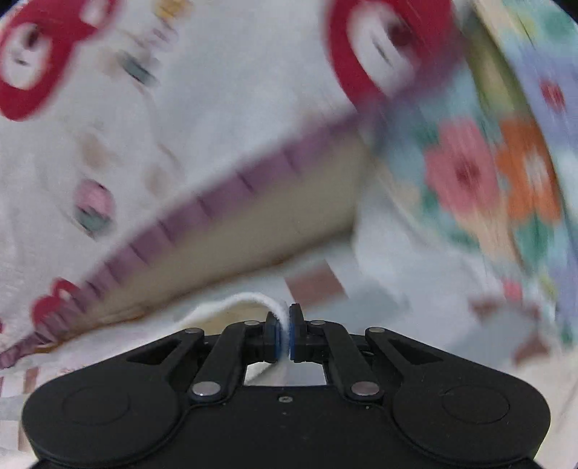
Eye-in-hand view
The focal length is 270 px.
1. The spot at pixel <100, 315> and the spot at pixel <132, 168>: which of them is farther from the lens? Tell me briefly.
Probably the spot at pixel <100, 315>.
2. Is the spot at pixel <218, 66> out past 50 cm from the camera?
no
3. What is the Euclidean distance between the spot at pixel <100, 315> and the spot at pixel <132, 168>? Tell me briefly.
About 28.2 cm, straight-line.
4. the depth at the spot at pixel <145, 284>? Tell me briefly.
38.6 cm from the camera.
5. Can you see whether the spot at pixel <258, 90> or the spot at pixel <201, 249> is farther from the camera? Tell me briefly.
The spot at pixel <201, 249> lies farther out.
6. What distance is the spot at pixel <353, 434> from the camera at? Tell me briefly.
4.1 cm from the camera.
7. Between the spot at pixel <218, 66> and the spot at pixel <145, 284>, what's the distance? Tell me briefly.
The distance is about 32.9 cm.
